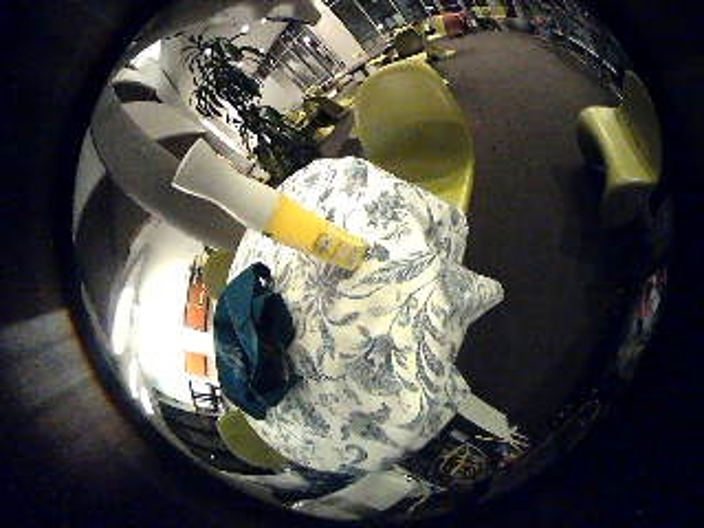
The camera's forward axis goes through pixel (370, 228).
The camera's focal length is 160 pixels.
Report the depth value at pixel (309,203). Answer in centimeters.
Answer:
Approximately 42.2 centimeters.
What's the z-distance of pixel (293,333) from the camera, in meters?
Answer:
Approximately 0.258 meters.
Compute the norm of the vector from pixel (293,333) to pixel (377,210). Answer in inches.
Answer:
Approximately 11.1 inches.
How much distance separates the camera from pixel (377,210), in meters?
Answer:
Approximately 0.279 meters.
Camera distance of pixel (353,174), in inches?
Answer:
Approximately 14.4 inches.
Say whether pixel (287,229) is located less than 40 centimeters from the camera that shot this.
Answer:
Yes.
